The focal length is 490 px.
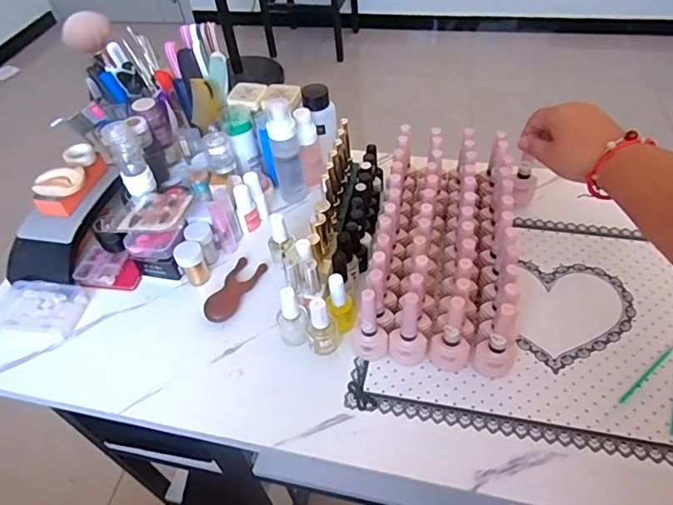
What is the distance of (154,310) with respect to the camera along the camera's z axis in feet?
1.839

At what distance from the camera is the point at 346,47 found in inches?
104.31

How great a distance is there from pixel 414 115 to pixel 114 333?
2035mm

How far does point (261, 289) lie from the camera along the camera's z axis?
0.557m

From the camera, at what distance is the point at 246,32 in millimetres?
2353

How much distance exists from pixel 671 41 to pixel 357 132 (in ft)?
4.838

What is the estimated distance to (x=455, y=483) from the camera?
411 mm

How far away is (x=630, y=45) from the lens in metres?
2.152

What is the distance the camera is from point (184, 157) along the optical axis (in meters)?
0.665

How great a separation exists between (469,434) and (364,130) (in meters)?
2.247

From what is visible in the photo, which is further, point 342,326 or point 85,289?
point 85,289

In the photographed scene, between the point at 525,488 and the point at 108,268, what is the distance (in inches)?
19.55

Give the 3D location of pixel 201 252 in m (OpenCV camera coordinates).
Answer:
(-0.153, 0.000, 0.557)

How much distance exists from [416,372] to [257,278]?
21.0cm

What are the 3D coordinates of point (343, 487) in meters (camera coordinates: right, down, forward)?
(0.009, 0.284, 0.591)

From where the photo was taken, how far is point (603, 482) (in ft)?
1.323

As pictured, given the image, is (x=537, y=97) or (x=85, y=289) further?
(x=537, y=97)

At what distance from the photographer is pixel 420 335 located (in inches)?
18.44

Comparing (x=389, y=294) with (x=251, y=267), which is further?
(x=251, y=267)

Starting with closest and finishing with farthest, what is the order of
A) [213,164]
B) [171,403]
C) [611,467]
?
[611,467], [171,403], [213,164]

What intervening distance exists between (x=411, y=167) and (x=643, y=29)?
236.7 centimetres

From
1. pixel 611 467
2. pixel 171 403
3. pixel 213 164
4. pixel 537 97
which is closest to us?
pixel 611 467

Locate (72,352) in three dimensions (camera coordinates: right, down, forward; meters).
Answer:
(-0.283, 0.107, 0.533)
